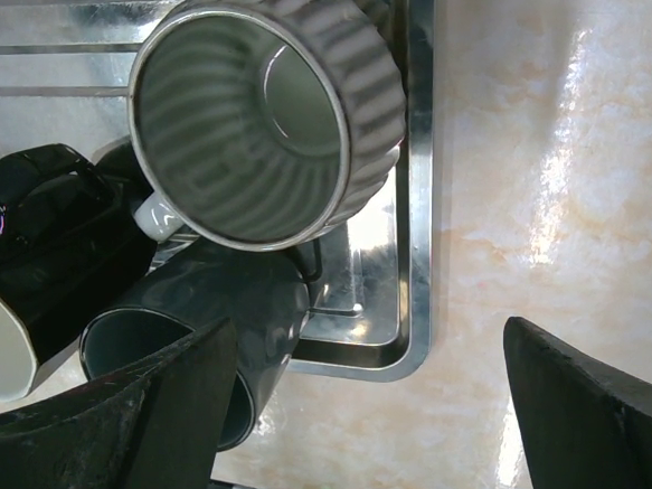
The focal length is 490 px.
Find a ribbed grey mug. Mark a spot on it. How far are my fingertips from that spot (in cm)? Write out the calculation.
Where the fingertips would meet: pixel (370, 327), depth ≈ 14.9 cm
Ribbed grey mug: pixel (268, 97), depth ≈ 23.5 cm
Forward = object depth - fingertip depth = 23.5 - 14.9 = 8.6 cm
Right of the fingertips ≈ -5.2 cm
Down from the fingertips ≈ -10.0 cm
Total distance = √(forward² + right² + down²) = √(8.6² + (-5.2)² + (-10.0)²) = 14.2 cm
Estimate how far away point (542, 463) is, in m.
0.116
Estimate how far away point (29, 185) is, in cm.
18.0
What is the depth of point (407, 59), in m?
0.210
